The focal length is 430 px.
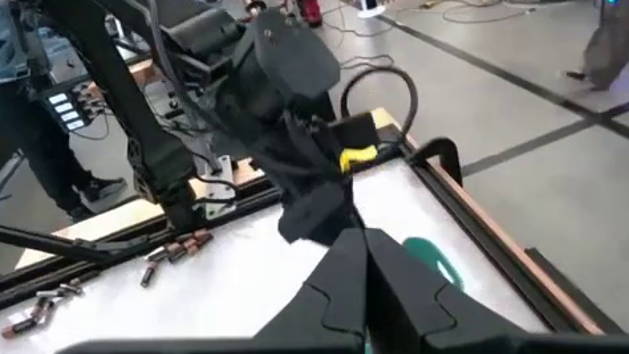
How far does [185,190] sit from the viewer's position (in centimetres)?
67.2

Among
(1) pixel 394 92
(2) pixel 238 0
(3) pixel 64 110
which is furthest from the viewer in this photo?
(1) pixel 394 92

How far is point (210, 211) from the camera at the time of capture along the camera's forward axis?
0.704 m

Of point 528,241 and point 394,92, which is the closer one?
point 528,241

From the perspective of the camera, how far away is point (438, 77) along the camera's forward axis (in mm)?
2934

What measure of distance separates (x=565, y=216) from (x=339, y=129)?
1.556m

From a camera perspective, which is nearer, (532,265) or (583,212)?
(532,265)

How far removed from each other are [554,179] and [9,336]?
1880mm

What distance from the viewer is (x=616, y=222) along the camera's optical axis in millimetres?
1517

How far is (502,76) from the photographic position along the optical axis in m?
2.684

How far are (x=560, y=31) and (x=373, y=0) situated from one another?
7.061ft

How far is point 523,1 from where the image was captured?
3637 millimetres

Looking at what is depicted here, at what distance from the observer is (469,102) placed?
2544mm

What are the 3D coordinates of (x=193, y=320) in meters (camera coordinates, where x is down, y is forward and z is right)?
(0.182, 0.544, -0.154)

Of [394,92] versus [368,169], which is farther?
[394,92]

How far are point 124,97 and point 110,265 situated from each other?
0.933 ft

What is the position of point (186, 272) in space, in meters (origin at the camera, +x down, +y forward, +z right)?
(0.139, 0.623, -0.186)

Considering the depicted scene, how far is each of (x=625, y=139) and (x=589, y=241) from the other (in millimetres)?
692

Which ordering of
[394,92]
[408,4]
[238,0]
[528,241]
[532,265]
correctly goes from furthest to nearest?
[408,4] > [394,92] > [238,0] > [528,241] > [532,265]

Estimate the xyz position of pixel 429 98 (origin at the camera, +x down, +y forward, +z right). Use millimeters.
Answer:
(-499, 2721, 732)

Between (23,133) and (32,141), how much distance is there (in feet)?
0.167

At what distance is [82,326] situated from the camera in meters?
0.593

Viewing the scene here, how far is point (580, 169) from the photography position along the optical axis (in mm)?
1794
